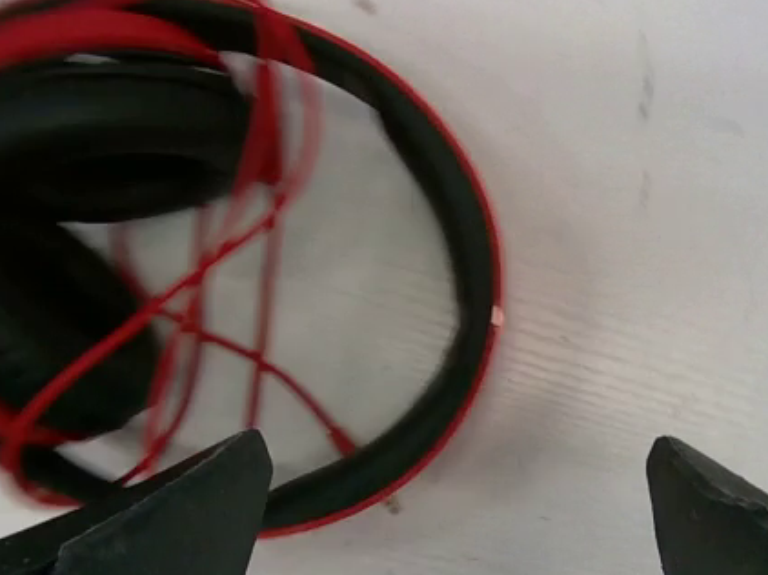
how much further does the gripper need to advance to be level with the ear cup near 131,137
About 9.7 centimeters along the axis.
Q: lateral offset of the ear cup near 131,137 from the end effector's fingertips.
From here, 9.5 centimeters left.
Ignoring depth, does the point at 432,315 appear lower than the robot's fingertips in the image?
No.
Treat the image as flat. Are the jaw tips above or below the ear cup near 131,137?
In the image, the jaw tips are below the ear cup near 131,137.
